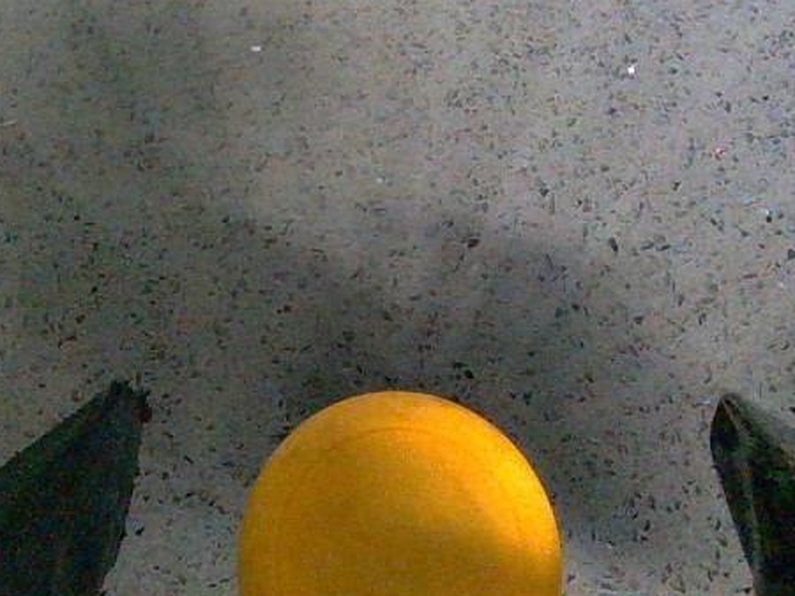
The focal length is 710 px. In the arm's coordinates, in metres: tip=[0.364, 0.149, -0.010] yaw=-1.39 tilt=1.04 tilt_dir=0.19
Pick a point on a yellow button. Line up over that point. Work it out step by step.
Yellow button: pixel (400, 534)
Where the gripper would land: (418, 410)
Gap right in the picture ~ -0.004 m
Gap up in the picture ~ -0.020 m
Picture right, in the arm's axes = (cos(yaw), sin(yaw)) = (cos(-1.39), sin(-1.39)) = (0.180, -0.984)
Picture up, in the arm's axes = (-sin(yaw), cos(yaw)) = (0.984, 0.180)
Move = gap right * picture right + gap up * picture up = -0.004 * (0.180, -0.984) + (-0.020) * (0.984, 0.180) = (-0.020, 0.000) m
Goal = tip + move = (0.364, 0.149) + (-0.020, 0.000) = (0.344, 0.149) m
Length of the move = sqrt((-0.020)**2 + 0.000**2) = 0.02000 m
Already lined up (within 0.02 m)? 0.02000 >= 0.02, so no
